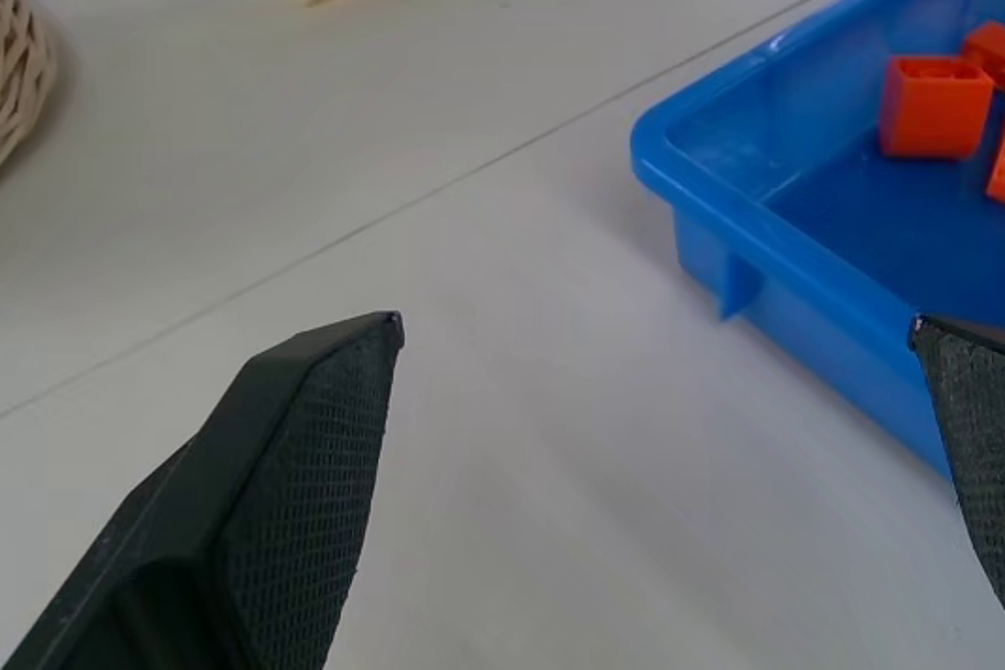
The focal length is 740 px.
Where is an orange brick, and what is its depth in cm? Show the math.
Position in the image: (934, 95)
Edges: (936, 57), (936, 157)
Apparent span = 157 - 57 = 100 px
Real span ~ 3.6 cm
Depth = focal length * real span / apparent span = 740 * 3.6 / 100 = 26.6 cm
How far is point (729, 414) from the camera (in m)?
0.212
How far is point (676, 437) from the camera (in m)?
0.208
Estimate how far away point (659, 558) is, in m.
0.185
